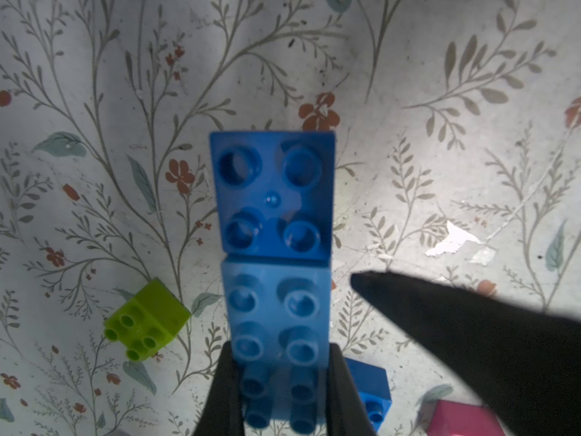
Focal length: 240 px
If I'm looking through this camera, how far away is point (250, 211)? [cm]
6.5 cm
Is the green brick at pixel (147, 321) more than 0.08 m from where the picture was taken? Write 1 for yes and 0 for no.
1
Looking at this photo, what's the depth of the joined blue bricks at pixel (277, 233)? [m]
0.066 m
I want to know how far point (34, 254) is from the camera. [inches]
6.6 in
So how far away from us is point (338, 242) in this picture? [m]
0.126 m
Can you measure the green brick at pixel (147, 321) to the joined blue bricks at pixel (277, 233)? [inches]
4.6 in
